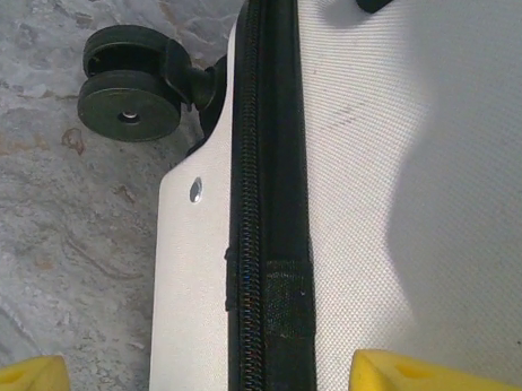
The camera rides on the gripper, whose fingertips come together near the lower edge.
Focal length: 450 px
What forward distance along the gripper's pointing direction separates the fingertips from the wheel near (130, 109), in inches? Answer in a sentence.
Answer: Depth-wise, along the approach, the wheel near (130, 109) lies in front of the fingers by 6.5 inches.
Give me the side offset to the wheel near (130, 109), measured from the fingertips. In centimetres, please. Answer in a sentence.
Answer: The left-right offset of the wheel near (130, 109) with respect to the end effector is 4.0 centimetres to the left.
